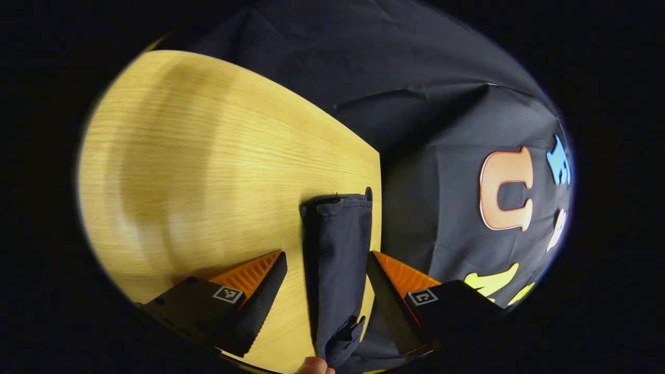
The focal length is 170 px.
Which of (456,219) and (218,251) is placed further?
(456,219)

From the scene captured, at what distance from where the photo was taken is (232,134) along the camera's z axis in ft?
0.369

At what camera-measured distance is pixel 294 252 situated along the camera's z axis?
171 millimetres

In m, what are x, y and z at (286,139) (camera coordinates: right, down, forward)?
(-0.050, -0.063, 0.167)

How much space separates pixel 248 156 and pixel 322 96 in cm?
53.0

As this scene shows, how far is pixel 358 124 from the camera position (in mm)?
555

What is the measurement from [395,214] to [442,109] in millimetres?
423

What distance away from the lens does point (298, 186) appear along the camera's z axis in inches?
7.17

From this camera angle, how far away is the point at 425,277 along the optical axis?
0.084 meters

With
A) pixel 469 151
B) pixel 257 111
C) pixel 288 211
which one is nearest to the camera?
pixel 257 111

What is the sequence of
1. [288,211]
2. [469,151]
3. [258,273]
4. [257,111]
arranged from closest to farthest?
[258,273], [257,111], [288,211], [469,151]

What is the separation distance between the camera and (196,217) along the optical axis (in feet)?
0.283

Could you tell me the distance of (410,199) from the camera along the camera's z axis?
0.461 meters

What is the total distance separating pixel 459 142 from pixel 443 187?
166 millimetres

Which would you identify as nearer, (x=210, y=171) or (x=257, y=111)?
(x=210, y=171)

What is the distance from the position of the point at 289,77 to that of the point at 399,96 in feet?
1.288

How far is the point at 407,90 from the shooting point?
41.8cm

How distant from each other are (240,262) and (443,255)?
0.537m

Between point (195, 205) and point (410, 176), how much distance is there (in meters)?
0.504

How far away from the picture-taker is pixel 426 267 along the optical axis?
42.2 centimetres

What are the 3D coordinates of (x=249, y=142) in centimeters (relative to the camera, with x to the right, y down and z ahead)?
(-7.3, -4.8, 12.8)

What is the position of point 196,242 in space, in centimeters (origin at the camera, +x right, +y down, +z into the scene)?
(-9.6, 4.2, 8.3)
